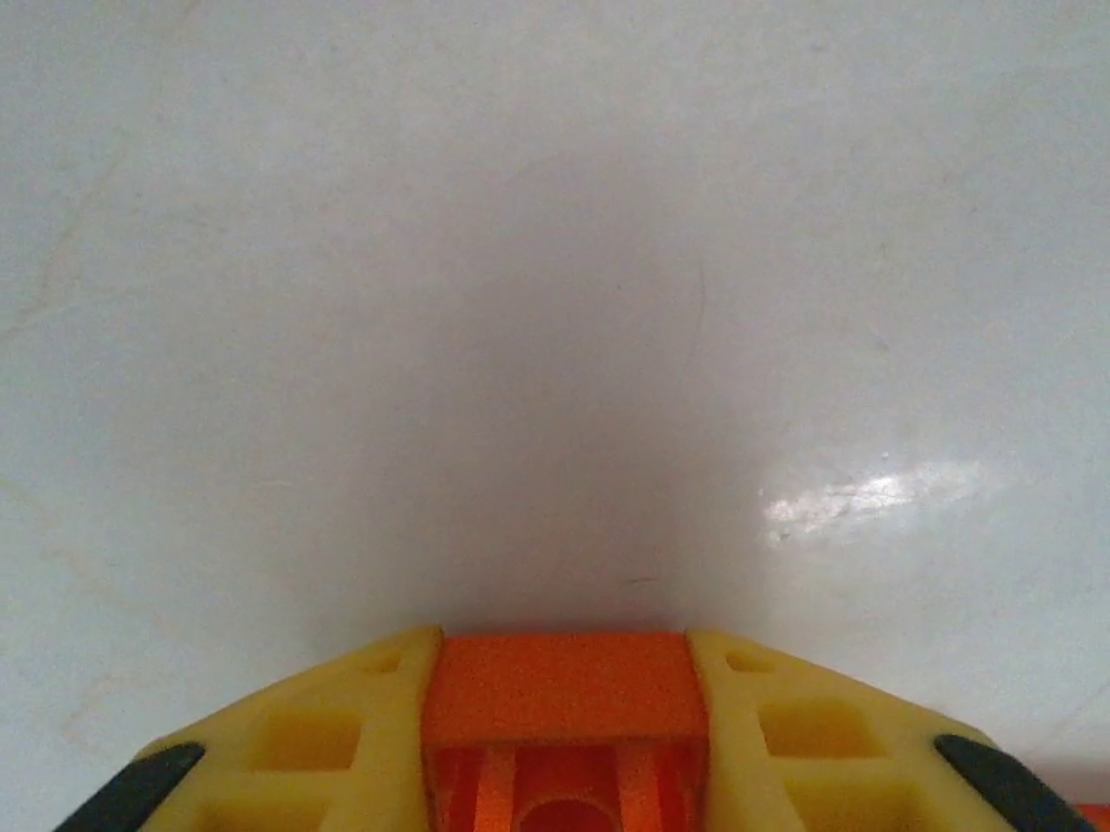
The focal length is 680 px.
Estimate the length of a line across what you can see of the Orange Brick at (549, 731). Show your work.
Physical size: about 2.8 cm
Opposite edges: (422, 731), (706, 731)
Size in pixels = 706 - 422 = 284 px
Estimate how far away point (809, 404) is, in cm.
8.9
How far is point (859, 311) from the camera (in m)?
0.085
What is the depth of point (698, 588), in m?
0.096
